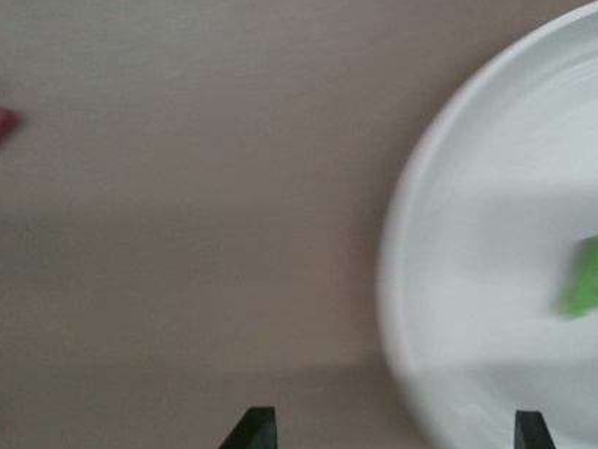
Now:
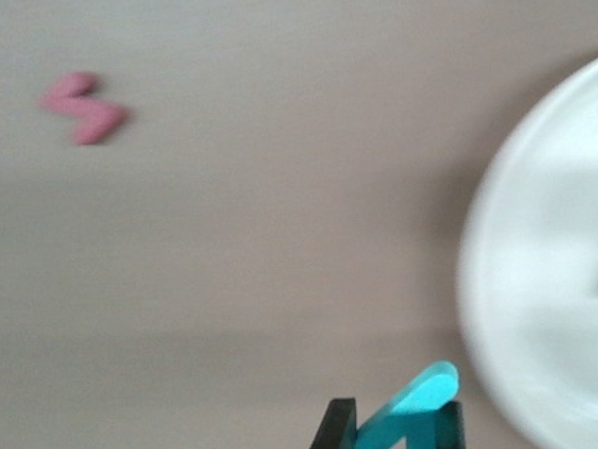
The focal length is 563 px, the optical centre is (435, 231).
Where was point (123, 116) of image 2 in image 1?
[9, 121]
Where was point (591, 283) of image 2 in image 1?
[538, 300]
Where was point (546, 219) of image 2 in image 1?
[482, 227]
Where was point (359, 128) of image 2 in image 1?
[267, 127]
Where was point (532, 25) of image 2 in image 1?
[456, 3]
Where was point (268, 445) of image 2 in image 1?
out of view
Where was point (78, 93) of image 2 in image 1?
out of view
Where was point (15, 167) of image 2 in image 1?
out of view
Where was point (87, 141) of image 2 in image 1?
out of view
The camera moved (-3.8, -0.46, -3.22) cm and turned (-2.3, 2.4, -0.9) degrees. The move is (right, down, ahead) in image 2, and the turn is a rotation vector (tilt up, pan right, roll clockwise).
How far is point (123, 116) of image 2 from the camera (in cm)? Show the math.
In image 1: (9, 121)
Lens distortion: small
Without the rotation = (9, 121) rotated by (2.3, -2.4, 0.9) degrees = (-31, 86)
Shift in x = -31 - 123 = -154 px
Pixels from centre = -31 - 435 = -466 px
Depth = (focal length × move right - pixels from centre × move ahead) / shift = (563 × (-3.8) - (-466) × (-3.22)) / (-154) = (-2139.4 - 1500.52) / (-154) = -3639.92 / (-154) = 23.6 cm
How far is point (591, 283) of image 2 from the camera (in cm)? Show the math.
In image 1: (538, 300)
Lens distortion: small
Without the rotation = (538, 300) rotated by (2.3, -2.4, 0.9) degrees = (513, 278)
Shift in x = 513 - 591 = -78 px
Pixels from centre = 513 - 435 = 78 px
Depth = (focal length × move right - pixels from centre × move ahead) / shift = (563 × (-3.8) - 78 × (-3.22)) / (-78) = (-2139.4 - (-251.16)) / (-78) = -1888.24 / (-78) = 24.2 cm
